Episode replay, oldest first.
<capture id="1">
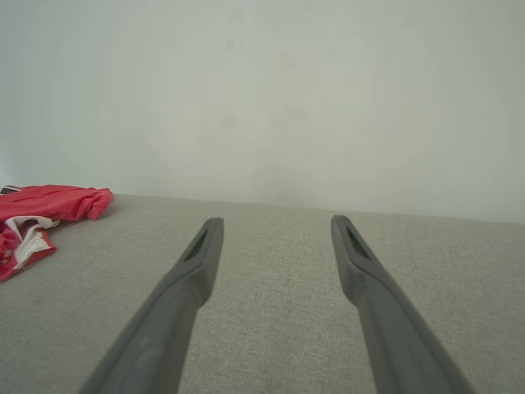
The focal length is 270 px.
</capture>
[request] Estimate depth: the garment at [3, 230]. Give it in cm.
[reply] 36.7 cm
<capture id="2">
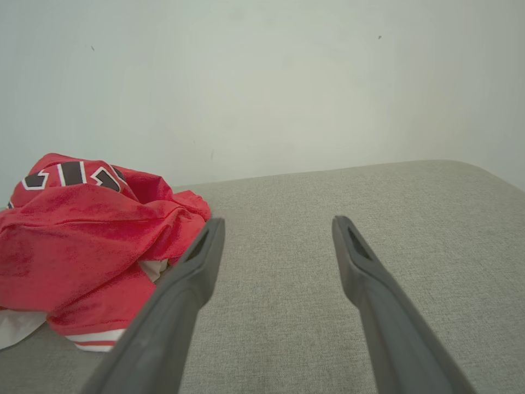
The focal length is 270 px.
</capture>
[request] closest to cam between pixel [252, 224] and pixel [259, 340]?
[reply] Pixel [259, 340]
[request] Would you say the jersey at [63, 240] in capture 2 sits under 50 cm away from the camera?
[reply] Yes
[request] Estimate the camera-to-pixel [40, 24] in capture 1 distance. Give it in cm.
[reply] 67.6 cm
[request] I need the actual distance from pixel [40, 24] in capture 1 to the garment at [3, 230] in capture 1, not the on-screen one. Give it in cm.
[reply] 57.1 cm
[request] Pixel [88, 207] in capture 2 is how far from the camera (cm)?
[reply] 21.4 cm
